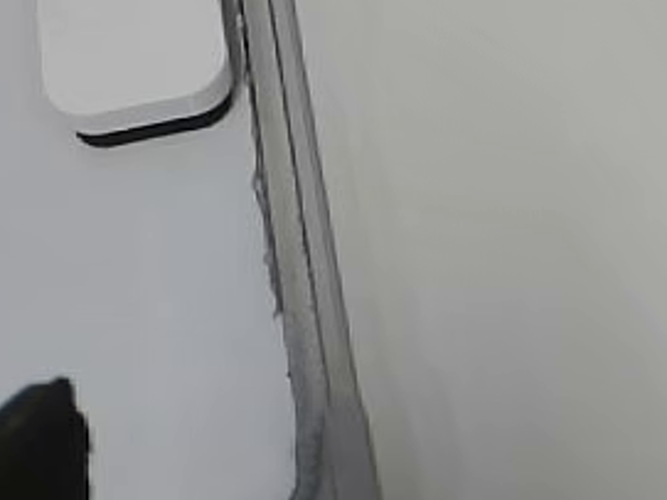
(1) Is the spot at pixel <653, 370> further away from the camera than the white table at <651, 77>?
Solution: no
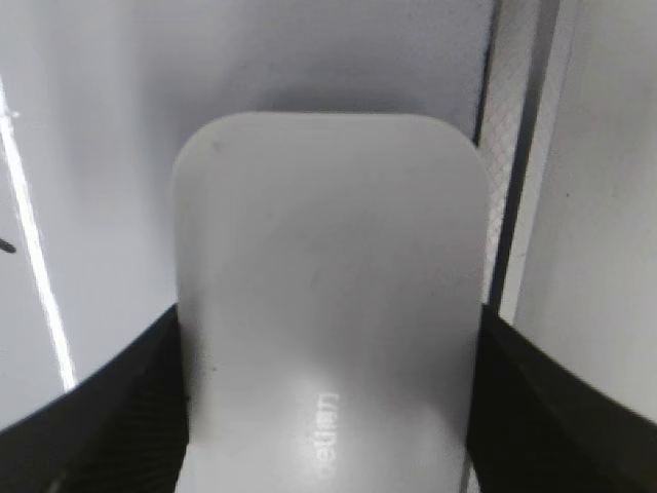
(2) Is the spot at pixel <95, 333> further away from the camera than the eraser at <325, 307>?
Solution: yes
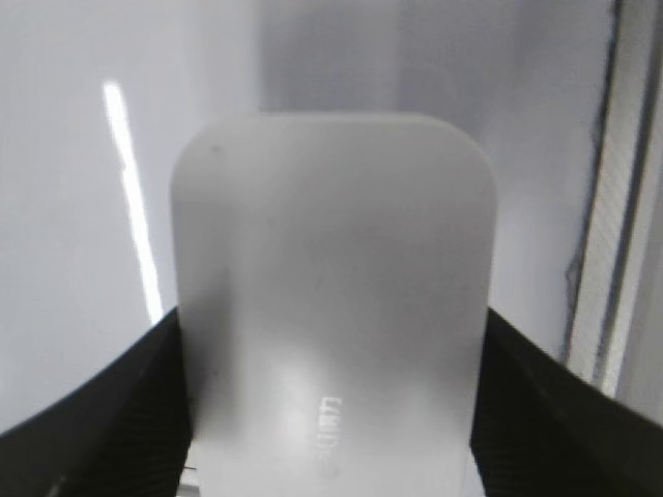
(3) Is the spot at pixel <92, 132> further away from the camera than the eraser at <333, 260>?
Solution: yes
